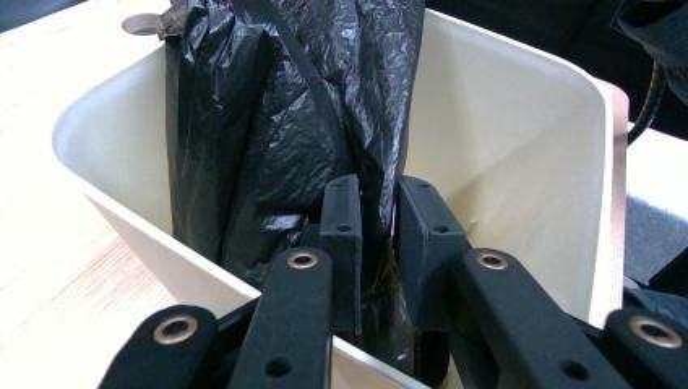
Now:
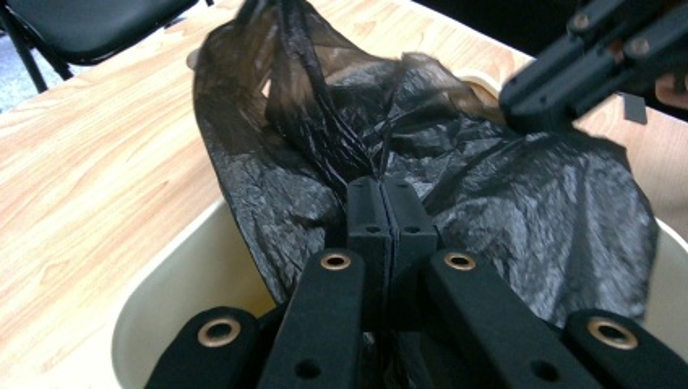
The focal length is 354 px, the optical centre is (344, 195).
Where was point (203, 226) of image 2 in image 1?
[146, 62]
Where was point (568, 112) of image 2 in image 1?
moved
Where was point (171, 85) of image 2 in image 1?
[105, 46]
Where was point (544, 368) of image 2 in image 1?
on the gripper
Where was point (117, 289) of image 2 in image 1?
[51, 230]
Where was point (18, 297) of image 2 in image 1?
out of view
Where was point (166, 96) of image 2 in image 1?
[100, 56]
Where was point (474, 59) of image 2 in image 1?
hidden
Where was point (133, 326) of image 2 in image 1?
[72, 140]
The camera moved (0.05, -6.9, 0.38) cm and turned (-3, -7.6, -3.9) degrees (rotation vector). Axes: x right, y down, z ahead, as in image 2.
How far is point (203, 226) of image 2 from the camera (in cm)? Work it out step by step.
Same point in image 1: (146, 62)
Lens distortion: small
Without the rotation = (146, 62) rotated by (3, 7.6, 3.9) degrees = (210, 38)
Shift in y = 38 - 226 = -188 px
Pixels from centre = 38 - 195 = -157 px
Depth = (focal length * move down - pixels from centre * move ahead) / shift = (354 * (-6.9) - (-157) * 0.38) / (-188) = (-2442.6 - (-59.66)) / (-188) = -2382.94 / (-188) = 12.7 cm
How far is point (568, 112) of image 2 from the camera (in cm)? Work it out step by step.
Same point in image 1: it moved, so can't triangulate
Estimated depth ~ 13.8 cm
